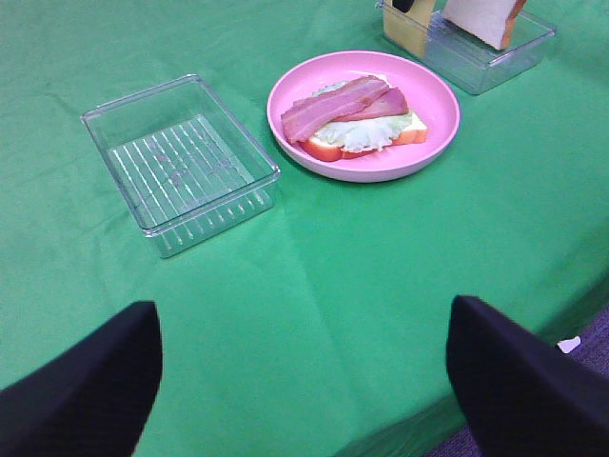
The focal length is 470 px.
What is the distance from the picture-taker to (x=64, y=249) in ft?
1.434

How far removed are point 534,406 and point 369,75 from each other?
0.502 m

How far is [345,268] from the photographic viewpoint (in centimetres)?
41.9

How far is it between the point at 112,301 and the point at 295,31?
1.515ft

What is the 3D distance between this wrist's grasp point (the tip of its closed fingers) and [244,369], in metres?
0.262

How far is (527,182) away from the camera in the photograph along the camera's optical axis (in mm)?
485

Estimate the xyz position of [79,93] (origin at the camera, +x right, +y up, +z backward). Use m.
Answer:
(-0.280, 0.143, -0.594)

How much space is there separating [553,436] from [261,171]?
0.406m

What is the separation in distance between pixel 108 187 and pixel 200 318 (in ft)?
0.619

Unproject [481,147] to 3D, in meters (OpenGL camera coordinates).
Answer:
(0.197, 0.067, -0.519)

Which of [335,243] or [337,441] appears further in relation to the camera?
[335,243]

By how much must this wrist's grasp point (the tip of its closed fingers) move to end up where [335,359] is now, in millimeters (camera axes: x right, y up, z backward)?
(26, -86, -246)

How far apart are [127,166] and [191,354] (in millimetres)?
235

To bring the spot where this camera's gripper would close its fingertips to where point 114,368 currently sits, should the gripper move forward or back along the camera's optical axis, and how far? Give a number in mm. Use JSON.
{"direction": "back", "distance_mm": 28}

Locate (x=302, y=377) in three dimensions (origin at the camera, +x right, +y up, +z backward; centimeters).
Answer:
(0.0, -12.9, -35.7)

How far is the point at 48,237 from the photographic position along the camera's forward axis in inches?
17.58

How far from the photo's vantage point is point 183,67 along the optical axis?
2.066 ft

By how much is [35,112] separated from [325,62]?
35.6 cm

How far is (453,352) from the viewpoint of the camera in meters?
0.118

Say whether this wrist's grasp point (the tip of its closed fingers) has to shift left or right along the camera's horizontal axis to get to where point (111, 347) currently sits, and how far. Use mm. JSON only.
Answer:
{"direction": "left", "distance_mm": 37}

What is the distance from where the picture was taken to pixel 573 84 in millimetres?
589

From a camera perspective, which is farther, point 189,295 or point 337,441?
point 189,295

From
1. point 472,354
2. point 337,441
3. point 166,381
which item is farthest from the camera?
point 166,381

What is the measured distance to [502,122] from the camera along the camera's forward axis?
54.6 cm

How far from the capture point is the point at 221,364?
1.196 feet

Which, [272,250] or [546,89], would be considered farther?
[546,89]

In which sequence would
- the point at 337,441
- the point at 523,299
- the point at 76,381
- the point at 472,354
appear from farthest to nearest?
the point at 523,299 → the point at 337,441 → the point at 472,354 → the point at 76,381
